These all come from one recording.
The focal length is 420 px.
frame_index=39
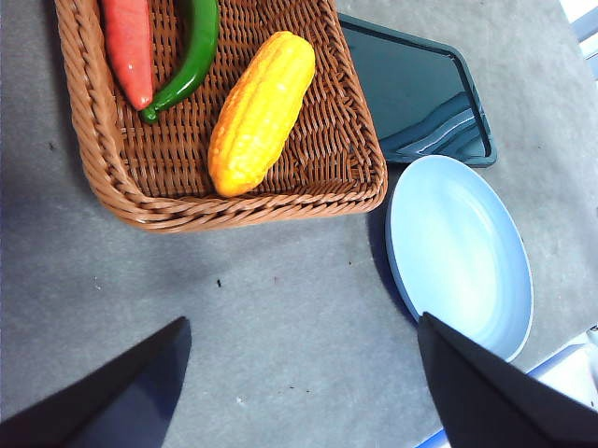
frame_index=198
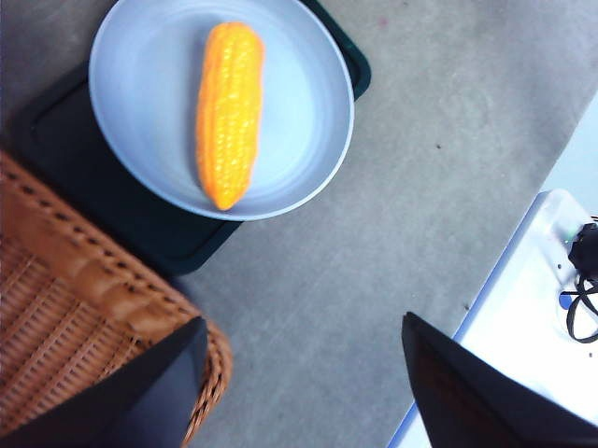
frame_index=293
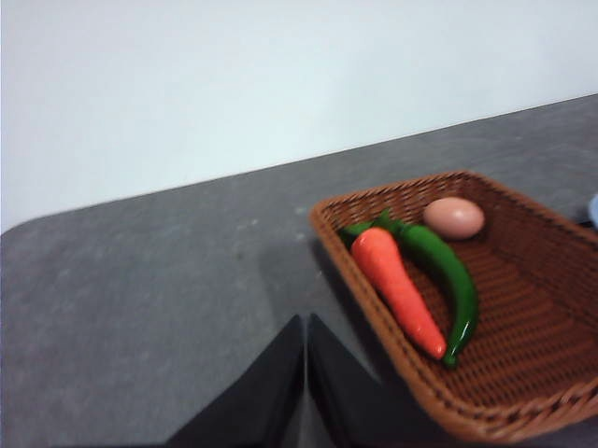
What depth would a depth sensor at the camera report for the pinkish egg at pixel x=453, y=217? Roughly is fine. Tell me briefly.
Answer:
426 mm, roughly.
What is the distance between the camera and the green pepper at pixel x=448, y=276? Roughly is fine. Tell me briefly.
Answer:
Looks like 352 mm.
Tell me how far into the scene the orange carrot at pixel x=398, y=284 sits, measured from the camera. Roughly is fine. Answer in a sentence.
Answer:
The depth is 343 mm.
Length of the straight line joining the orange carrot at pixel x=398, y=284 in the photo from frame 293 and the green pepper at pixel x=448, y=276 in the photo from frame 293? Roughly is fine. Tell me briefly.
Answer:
Straight line: 44 mm.
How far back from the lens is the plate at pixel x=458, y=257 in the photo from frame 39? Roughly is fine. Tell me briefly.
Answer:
429 mm or so.
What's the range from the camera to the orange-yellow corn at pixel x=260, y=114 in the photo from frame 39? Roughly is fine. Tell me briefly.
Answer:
270 mm from the camera.
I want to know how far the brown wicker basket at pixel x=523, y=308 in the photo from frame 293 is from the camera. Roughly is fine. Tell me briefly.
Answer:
Around 345 mm.
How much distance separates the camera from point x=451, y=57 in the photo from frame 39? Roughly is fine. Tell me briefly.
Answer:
558 mm.
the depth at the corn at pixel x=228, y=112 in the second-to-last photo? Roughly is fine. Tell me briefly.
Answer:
About 305 mm from the camera.
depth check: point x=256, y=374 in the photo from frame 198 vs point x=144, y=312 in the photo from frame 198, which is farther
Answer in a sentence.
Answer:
Point x=256, y=374 in the photo from frame 198 is farther.
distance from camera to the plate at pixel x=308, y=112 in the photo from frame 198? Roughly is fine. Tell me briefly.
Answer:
Around 374 mm.
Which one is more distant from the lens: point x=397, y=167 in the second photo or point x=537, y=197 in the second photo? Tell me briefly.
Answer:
Point x=537, y=197 in the second photo.
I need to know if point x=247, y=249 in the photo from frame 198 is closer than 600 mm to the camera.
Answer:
yes
